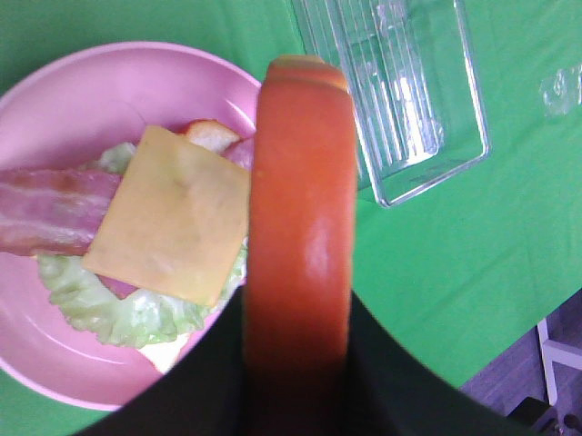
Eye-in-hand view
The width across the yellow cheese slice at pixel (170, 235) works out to 8 cm.
